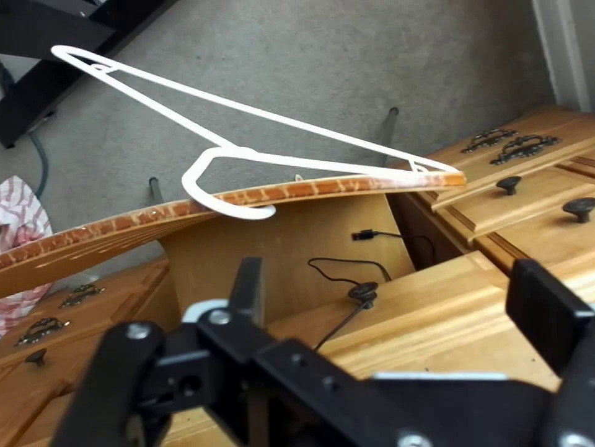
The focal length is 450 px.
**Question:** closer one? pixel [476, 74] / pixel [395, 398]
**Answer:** pixel [395, 398]

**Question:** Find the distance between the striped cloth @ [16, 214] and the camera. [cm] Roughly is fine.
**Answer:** approx. 107 cm

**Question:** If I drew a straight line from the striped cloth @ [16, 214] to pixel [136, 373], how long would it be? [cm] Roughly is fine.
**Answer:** approx. 116 cm

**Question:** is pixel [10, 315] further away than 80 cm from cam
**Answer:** yes

